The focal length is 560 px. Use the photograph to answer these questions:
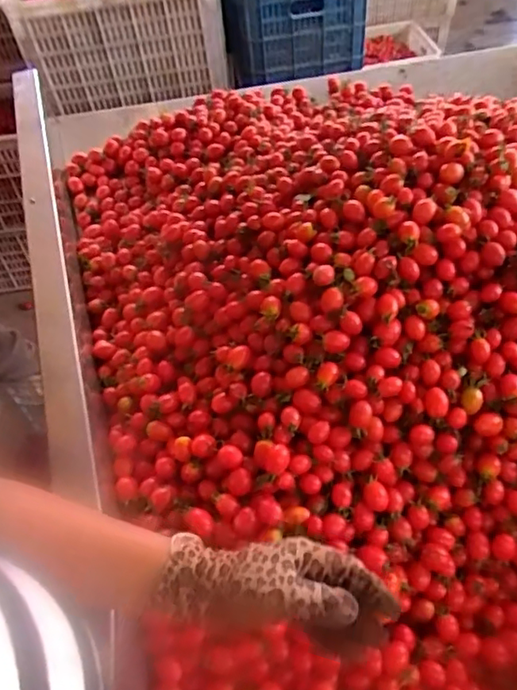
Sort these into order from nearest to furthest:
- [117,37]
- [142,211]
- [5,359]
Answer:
[142,211], [5,359], [117,37]

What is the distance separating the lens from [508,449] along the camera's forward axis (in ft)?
2.013

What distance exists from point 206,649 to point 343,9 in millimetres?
1413

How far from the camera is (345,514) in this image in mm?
589

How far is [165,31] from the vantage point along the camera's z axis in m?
1.418

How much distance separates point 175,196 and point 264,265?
0.310 meters

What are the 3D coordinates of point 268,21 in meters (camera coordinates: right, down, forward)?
(0.026, -0.805, 1.398)

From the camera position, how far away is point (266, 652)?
0.563 m

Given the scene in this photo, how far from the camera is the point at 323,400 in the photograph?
24.35 inches

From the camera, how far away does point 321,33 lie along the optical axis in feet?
4.712

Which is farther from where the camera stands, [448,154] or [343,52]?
[343,52]

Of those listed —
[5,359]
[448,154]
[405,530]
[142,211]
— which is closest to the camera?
[405,530]

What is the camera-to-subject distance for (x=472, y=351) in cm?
62.8

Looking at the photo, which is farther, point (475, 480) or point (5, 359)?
point (5, 359)

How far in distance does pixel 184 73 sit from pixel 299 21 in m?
0.322

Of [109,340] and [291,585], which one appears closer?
[291,585]

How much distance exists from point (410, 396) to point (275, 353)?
15.8 centimetres

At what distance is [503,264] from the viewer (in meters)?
0.634

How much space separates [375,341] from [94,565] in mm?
359

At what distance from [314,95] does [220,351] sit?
73.6 centimetres

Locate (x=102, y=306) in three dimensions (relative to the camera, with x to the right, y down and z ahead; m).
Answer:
(-0.229, -0.057, 0.837)

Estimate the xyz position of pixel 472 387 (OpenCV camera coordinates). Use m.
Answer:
(0.235, 0.046, 0.614)

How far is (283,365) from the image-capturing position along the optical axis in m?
0.635
